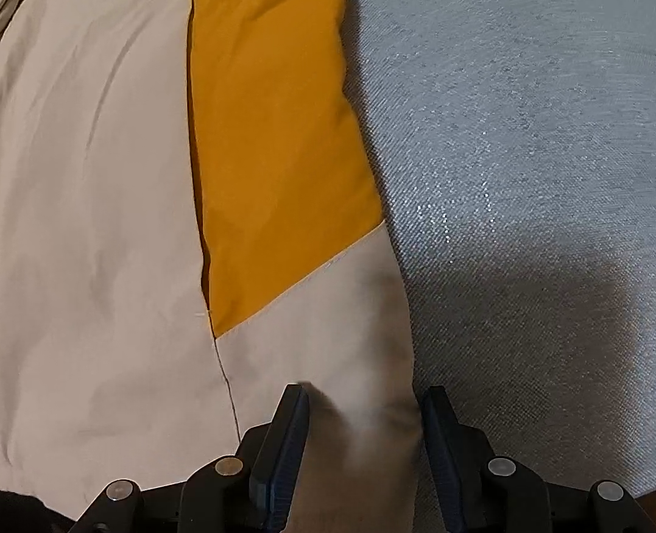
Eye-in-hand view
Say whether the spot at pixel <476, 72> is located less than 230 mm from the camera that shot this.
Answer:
Yes.
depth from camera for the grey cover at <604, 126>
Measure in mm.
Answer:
107
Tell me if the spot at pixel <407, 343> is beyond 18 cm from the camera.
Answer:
No.
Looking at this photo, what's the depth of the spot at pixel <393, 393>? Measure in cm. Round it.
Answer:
11
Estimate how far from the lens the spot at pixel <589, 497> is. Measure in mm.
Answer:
53
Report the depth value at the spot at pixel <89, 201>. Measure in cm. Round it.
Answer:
14
